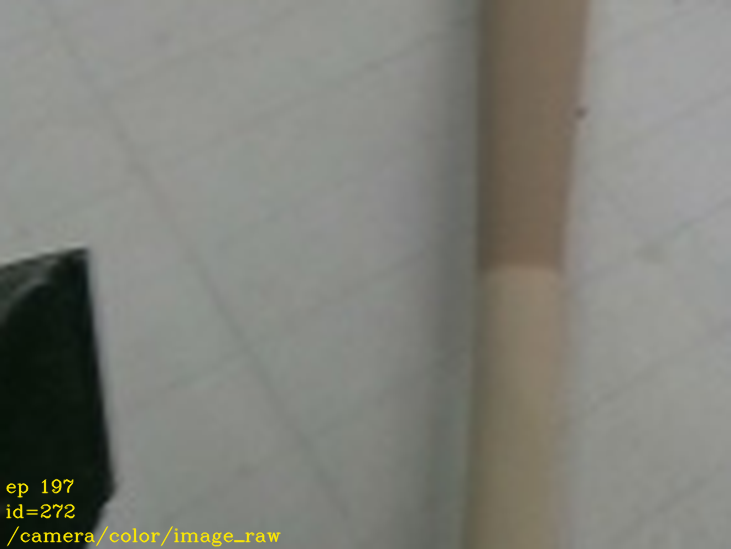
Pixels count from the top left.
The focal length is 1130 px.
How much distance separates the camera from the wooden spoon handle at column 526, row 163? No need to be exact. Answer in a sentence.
As far as I can tell, the wooden spoon handle at column 526, row 163 is 201 millimetres from the camera.
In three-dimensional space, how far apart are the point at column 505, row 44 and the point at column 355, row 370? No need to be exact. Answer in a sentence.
The segment joining the point at column 505, row 44 and the point at column 355, row 370 has a length of 70 millimetres.
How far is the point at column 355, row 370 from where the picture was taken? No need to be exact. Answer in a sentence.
From the viewpoint of this photo, the point at column 355, row 370 is 191 millimetres away.
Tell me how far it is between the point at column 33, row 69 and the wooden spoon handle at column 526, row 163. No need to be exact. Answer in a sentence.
The Euclidean distance from the point at column 33, row 69 to the wooden spoon handle at column 526, row 163 measures 95 millimetres.
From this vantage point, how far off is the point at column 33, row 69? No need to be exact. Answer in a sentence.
The estimated depth of the point at column 33, row 69 from the camera is 218 millimetres.
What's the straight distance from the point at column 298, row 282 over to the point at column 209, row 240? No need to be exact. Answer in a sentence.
The estimated distance from the point at column 209, row 240 to the point at column 298, row 282 is 18 millimetres.
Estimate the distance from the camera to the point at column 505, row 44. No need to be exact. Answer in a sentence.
The distance between the lens and the point at column 505, row 44 is 213 millimetres.
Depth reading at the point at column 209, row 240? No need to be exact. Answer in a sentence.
In this image, the depth of the point at column 209, row 240 is roughly 202 millimetres.
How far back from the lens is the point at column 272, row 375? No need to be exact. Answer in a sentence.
Looking through the camera, the point at column 272, row 375 is about 191 millimetres away.
